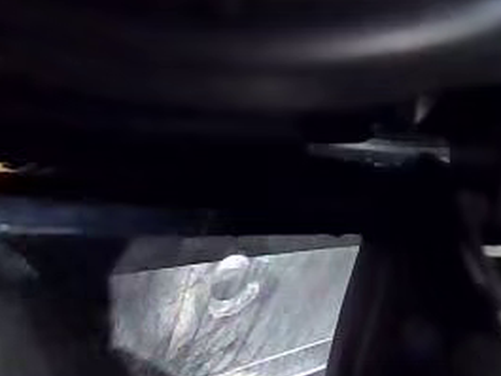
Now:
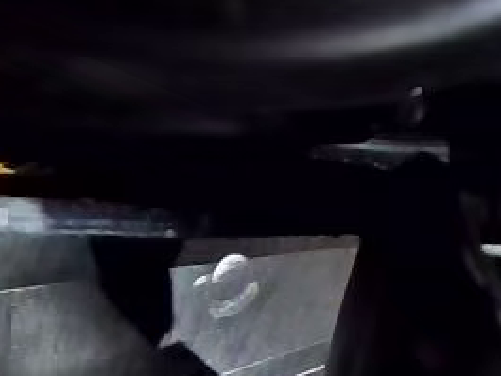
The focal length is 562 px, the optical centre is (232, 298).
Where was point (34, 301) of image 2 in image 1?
moved
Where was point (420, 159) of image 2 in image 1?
on the gripper
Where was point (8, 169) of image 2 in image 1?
on the gripper
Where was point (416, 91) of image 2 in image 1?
on the gripper
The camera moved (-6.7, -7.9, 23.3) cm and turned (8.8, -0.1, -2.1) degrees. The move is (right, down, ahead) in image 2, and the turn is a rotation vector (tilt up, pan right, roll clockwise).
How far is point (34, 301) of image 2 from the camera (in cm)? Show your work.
Match in image 1: it moved, so can't triangulate
Estimated depth ≈ 7.0 cm
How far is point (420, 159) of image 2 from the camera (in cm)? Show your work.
Match in image 1: it moves with the camera, so can't triangulate
Estimated depth ≈ 6.2 cm
